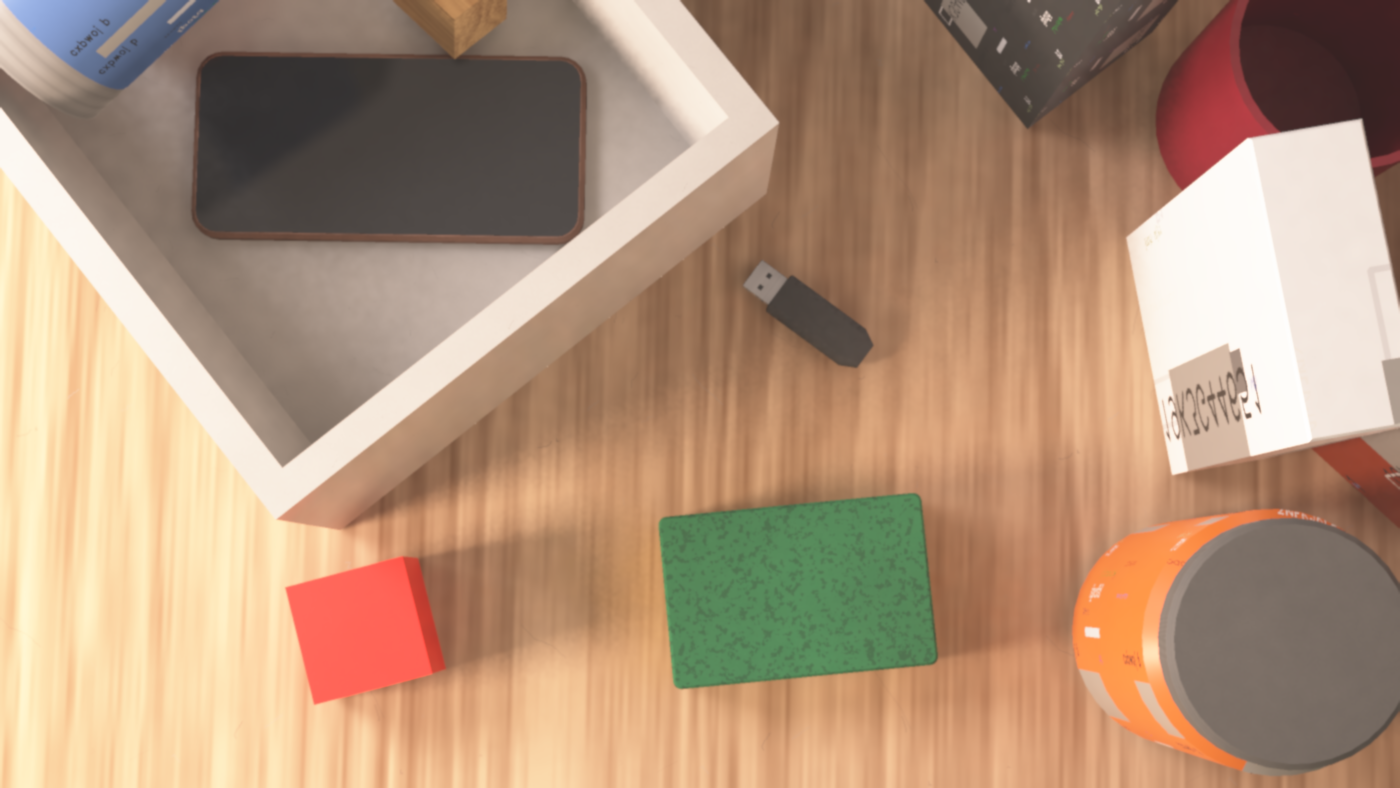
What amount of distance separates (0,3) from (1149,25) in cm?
39.1

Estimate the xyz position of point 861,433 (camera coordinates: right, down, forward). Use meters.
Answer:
(0.059, 0.015, 0.780)

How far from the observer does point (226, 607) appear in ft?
2.539

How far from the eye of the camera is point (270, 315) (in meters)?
0.781

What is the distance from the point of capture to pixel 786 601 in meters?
0.739

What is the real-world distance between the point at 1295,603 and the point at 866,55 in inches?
10.82

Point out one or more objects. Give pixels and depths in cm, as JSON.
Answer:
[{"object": "plug", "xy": [810, 316], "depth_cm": 77.4}, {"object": "block", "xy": [365, 628], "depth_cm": 73.2}]

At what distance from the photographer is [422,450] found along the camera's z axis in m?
0.746

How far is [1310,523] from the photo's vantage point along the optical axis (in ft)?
2.073

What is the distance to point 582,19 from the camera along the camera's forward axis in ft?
2.595

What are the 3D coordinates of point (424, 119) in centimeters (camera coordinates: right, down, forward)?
(-10.1, -10.1, 77.9)

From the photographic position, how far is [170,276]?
0.755 m

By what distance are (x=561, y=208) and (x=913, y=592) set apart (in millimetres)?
189

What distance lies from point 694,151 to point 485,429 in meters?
0.163

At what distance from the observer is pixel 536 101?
780 millimetres

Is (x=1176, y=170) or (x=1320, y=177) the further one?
(x=1176, y=170)

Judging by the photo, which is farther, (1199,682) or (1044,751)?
(1044,751)

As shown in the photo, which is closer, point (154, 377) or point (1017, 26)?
point (1017, 26)
